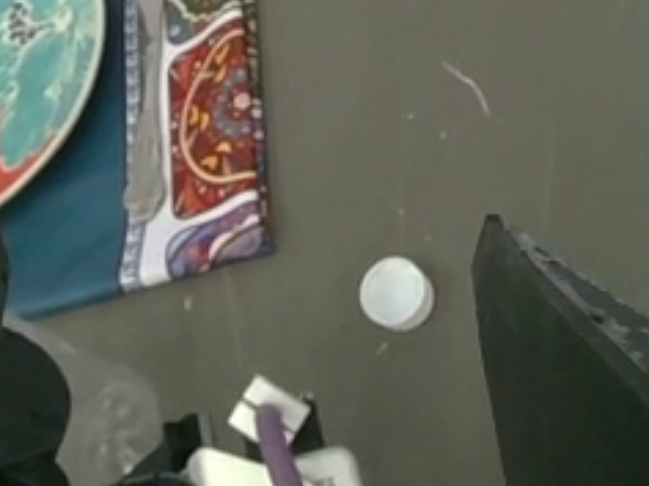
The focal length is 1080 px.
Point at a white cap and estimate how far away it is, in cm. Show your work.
Location: (397, 292)
Edge pixels: (358, 293), (433, 293)
Apparent span = 433 - 358 = 75 px
True span ≈ 3.4 cm
Distance from the camera = focal length · true span / apparent span = 1080 · 3.4 / 75 = 49.0 cm
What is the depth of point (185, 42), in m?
0.63
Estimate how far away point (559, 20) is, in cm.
52.1
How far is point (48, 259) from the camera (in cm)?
60.9
